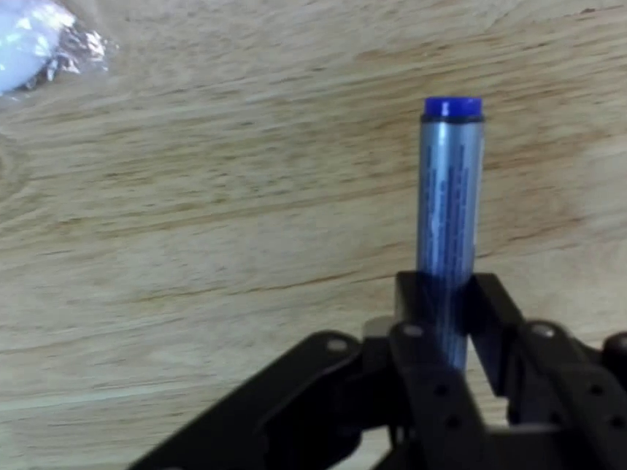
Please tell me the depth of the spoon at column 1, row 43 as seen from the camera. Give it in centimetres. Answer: About 21.4 centimetres.
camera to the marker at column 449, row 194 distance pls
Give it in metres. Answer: About 0.152 metres.
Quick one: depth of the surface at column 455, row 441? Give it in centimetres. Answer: About 8.1 centimetres.
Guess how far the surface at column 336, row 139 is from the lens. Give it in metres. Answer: About 0.231 metres.
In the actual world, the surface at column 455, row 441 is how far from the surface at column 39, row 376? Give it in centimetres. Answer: About 27.5 centimetres.
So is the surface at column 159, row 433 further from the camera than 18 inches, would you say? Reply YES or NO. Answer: NO.
